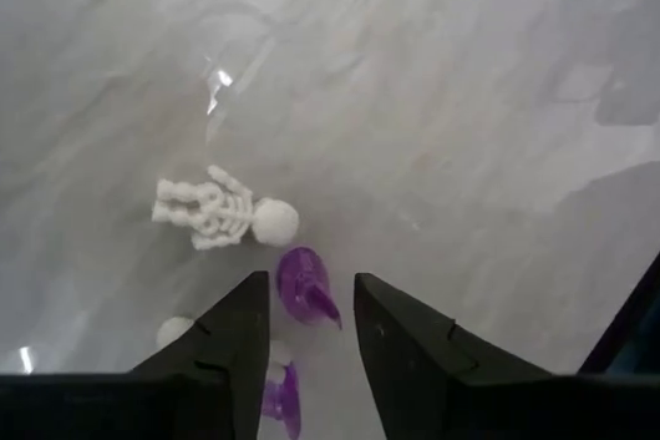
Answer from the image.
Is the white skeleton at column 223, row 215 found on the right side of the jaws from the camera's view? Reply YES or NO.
NO.
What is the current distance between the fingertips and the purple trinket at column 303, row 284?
0.3 cm from the fingertips.
